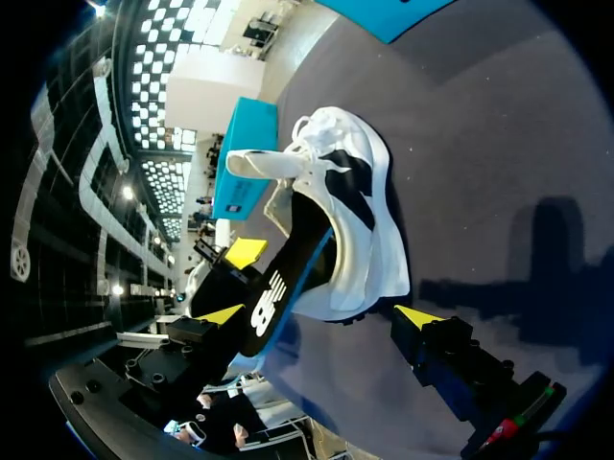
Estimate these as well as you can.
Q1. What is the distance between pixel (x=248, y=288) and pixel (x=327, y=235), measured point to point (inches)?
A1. Looks like 5.5 inches.

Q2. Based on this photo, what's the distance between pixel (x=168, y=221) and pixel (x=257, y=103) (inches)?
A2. About 312.7 inches.

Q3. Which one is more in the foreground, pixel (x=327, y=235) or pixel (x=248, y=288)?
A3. Pixel (x=327, y=235) is closer.

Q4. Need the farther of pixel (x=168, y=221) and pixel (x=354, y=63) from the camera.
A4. The farther one is pixel (x=168, y=221).

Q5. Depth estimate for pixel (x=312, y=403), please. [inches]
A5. 13.3 inches or so.

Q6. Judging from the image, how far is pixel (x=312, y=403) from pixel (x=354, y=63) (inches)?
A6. That's roughly 27.6 inches.

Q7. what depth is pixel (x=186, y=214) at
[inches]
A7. 242.1 inches or so.

